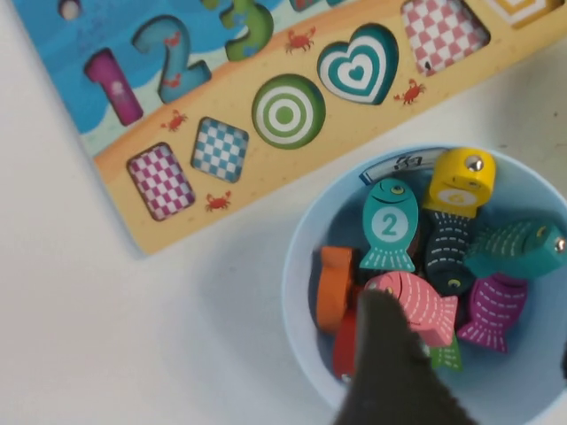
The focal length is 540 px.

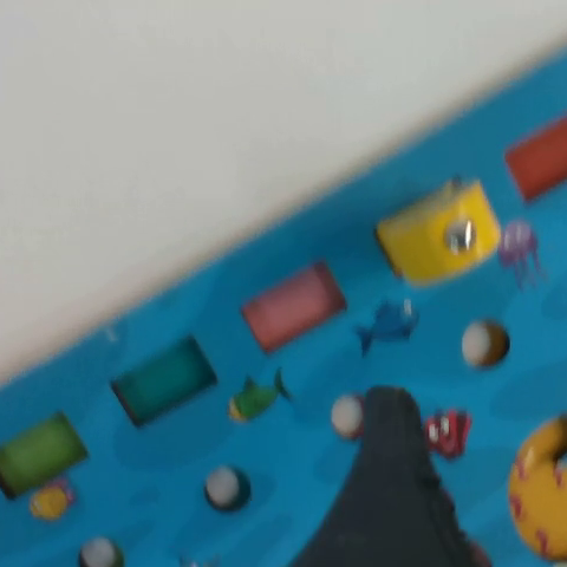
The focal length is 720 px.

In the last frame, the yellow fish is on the left.
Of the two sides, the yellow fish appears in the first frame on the right.
